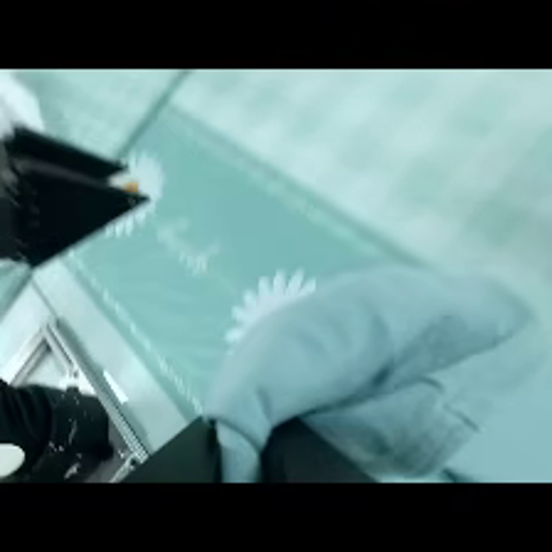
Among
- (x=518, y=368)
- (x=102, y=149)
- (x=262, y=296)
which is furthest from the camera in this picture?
(x=102, y=149)

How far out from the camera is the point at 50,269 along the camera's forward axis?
78.4 cm

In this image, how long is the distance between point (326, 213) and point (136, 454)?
31.5 centimetres

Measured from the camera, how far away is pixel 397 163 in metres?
0.52

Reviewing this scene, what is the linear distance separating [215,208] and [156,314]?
0.452 feet

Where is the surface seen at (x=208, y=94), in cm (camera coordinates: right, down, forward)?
(-3.9, -26.4, 70.4)

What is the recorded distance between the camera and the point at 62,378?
0.69 metres

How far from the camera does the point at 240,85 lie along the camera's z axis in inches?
26.57

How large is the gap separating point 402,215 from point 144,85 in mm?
457

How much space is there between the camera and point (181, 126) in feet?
2.35

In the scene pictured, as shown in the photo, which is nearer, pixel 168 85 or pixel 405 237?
pixel 405 237

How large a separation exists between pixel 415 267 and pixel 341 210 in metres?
0.10

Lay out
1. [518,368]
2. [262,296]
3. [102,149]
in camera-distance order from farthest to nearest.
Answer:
[102,149]
[262,296]
[518,368]

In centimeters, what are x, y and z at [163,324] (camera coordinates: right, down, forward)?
(-8.5, 1.9, 63.1)

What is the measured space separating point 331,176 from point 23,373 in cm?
46.8

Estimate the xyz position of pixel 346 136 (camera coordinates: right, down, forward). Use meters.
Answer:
(0.106, -0.170, 0.563)

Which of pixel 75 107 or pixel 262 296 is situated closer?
pixel 262 296

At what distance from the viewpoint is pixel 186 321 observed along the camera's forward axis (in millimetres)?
613

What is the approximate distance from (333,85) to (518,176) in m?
0.22

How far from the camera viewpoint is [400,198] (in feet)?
1.67

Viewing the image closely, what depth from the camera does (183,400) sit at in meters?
0.58

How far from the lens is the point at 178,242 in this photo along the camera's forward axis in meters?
0.66

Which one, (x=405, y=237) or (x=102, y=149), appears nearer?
(x=405, y=237)
